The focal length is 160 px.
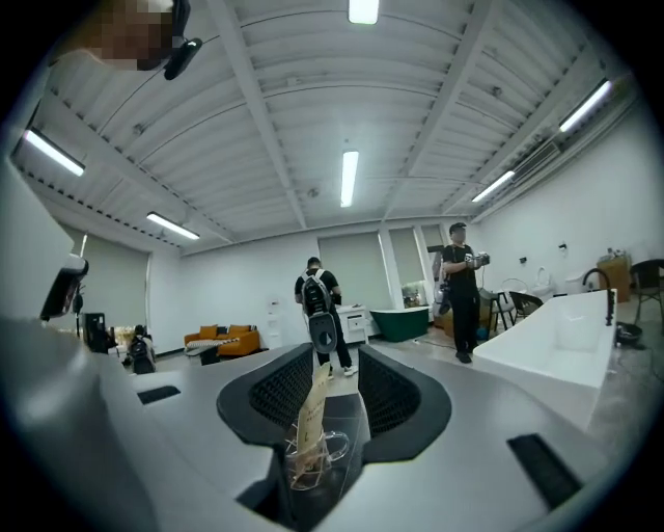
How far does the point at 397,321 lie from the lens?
2.689 m

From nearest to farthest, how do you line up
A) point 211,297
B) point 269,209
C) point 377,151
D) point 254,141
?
1. point 254,141
2. point 377,151
3. point 269,209
4. point 211,297

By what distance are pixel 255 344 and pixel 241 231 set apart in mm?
2689

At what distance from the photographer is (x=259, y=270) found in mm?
3568

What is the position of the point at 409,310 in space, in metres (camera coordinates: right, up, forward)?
(1.601, -0.925, 3.074)

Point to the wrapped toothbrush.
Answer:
(310, 400)

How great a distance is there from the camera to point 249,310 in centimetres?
339.5

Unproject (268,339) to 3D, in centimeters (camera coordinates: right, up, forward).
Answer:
(-151.8, -169.1, 330.5)

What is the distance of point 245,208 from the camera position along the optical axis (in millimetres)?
2657

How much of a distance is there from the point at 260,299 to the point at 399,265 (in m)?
3.460

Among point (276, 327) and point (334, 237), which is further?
point (334, 237)

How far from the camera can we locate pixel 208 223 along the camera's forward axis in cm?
260.8

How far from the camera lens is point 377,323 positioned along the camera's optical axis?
308.5 centimetres

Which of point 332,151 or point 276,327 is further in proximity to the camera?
point 276,327

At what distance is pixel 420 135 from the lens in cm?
155.3

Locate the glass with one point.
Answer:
(310,458)

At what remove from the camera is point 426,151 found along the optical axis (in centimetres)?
164.6

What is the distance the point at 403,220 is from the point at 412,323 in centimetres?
257.7

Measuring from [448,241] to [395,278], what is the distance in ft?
6.223
